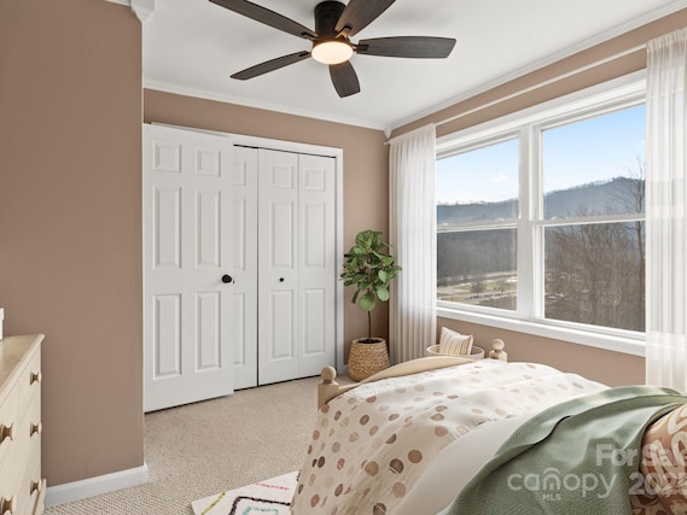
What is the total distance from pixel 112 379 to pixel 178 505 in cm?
74

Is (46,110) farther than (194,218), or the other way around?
(194,218)

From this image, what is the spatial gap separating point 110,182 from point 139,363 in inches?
39.3

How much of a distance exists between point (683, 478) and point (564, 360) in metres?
2.44

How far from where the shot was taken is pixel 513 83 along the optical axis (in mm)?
3392

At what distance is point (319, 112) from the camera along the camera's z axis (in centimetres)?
426

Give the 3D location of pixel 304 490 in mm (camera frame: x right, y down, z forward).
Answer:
(-147, 879, 1600)

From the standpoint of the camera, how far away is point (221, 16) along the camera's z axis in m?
2.53

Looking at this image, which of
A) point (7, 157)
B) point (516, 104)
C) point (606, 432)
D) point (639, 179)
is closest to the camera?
point (606, 432)

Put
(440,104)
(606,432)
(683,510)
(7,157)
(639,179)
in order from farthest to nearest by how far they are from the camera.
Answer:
(440,104), (639,179), (7,157), (606,432), (683,510)

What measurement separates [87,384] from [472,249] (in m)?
3.23

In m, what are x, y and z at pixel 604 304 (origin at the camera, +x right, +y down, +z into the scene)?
(1.81, 0.33, 2.99)

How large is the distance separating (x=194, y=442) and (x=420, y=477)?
213cm

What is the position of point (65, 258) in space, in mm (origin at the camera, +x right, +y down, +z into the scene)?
(-1423, 6, 2143)

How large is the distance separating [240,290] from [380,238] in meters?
1.51

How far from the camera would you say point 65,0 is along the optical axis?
214 cm

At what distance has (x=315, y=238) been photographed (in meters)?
4.32

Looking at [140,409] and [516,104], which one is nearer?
[140,409]

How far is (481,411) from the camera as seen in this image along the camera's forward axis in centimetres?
139

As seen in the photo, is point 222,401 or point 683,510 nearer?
point 683,510

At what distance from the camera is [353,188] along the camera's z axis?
455cm

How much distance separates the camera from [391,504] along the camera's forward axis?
1217 mm

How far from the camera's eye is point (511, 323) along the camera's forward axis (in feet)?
11.2
